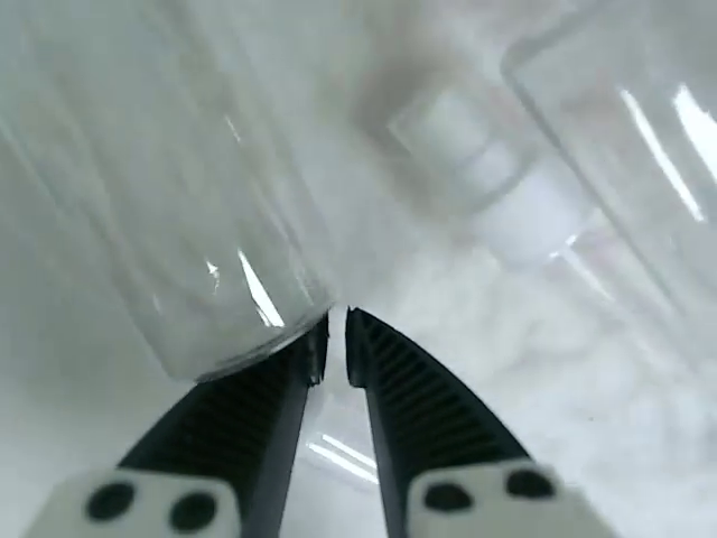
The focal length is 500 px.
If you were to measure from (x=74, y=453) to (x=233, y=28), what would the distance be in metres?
0.126

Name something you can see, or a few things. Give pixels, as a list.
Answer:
- clear bottle (146, 202)

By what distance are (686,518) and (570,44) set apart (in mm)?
145

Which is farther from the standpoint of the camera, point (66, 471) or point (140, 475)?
point (66, 471)

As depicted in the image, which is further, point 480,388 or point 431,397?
point 480,388

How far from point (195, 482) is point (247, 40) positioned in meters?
0.087

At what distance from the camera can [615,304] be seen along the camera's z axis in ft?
0.431

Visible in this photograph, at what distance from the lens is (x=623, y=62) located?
0.111 metres

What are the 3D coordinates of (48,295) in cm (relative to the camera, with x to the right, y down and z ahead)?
(-8.2, 0.7, 13.0)

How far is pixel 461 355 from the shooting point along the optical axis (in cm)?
13.6

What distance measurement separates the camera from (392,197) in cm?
12.1

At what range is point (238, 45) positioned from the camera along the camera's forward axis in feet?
0.359

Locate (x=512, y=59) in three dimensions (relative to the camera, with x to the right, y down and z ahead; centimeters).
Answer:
(3.1, -4.6, 11.0)

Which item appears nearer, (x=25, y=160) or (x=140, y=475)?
(x=140, y=475)

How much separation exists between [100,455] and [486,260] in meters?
0.124

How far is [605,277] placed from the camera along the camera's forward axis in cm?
12.9

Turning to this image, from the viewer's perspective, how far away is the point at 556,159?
0.118 m

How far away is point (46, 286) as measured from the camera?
12.9 cm
